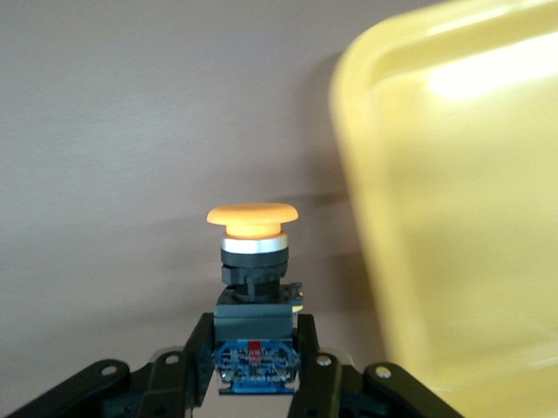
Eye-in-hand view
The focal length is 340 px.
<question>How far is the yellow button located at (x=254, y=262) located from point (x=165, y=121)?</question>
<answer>Around 119 mm.</answer>
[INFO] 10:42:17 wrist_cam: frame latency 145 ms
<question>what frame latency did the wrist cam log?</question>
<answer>The wrist cam logged a frame latency of 145 ms.</answer>
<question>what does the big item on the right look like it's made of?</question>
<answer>Yellow plastic</answer>
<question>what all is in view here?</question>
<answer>A yellow tray, a push button with a yellow-orange cap held in black gripper fingers, and a plain grey surface.</answer>
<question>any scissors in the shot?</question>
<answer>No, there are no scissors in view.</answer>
